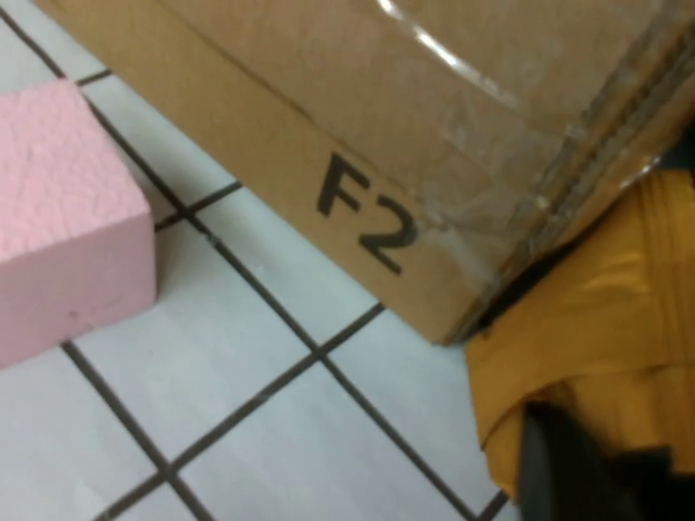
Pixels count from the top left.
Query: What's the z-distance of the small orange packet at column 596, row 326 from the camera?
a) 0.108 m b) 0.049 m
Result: a
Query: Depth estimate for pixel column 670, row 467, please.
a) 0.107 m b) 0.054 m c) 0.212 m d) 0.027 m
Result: a
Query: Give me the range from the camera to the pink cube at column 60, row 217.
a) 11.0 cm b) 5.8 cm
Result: a
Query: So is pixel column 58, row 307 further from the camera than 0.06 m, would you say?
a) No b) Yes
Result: b
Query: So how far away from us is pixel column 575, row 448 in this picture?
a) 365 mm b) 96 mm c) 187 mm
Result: b
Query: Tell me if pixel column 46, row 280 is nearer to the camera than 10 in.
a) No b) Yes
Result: b
